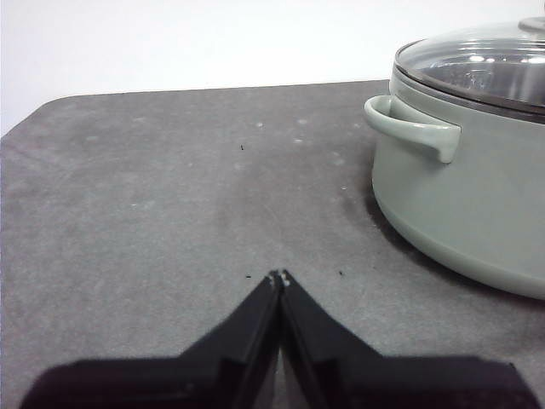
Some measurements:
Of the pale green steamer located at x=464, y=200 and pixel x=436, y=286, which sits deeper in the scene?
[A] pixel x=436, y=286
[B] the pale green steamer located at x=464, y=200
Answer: [A]
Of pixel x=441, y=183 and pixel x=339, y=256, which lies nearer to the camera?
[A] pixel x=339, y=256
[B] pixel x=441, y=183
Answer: [B]
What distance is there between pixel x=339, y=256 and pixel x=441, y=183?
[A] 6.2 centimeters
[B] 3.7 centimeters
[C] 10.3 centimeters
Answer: [C]
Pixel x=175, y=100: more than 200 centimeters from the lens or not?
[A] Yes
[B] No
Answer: [B]
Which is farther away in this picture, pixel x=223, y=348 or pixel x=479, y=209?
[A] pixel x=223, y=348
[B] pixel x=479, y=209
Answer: [B]
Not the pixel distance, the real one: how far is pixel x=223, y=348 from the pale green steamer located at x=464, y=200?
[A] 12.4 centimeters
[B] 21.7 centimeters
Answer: [B]
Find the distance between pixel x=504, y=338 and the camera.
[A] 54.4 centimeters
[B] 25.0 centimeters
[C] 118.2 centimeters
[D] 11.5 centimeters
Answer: [B]
